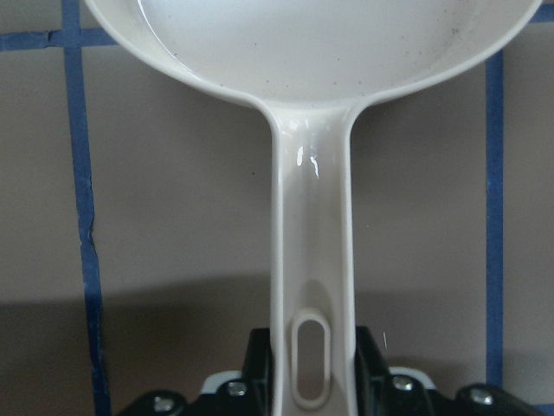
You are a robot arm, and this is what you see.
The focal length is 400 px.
- depth from camera for the spot at pixel 475,331
- Approximately 24 centimetres.
- Check whether the distance from the camera to the spot at pixel 314,16 is below 9 centimetres. Answer yes or no.
- No.
- Estimate the camera's range to the spot at pixel 300,158.
- Approximately 16 centimetres.
- How distant is the spot at pixel 300,158 from the spot at pixel 314,16?
- Approximately 9 centimetres.
- Compute the norm of the vector from the spot at pixel 306,88 to the spot at pixel 531,210.
- Approximately 15 centimetres.
- Estimate the distance from the camera to the spot at pixel 359,372.
- Approximately 12 centimetres.
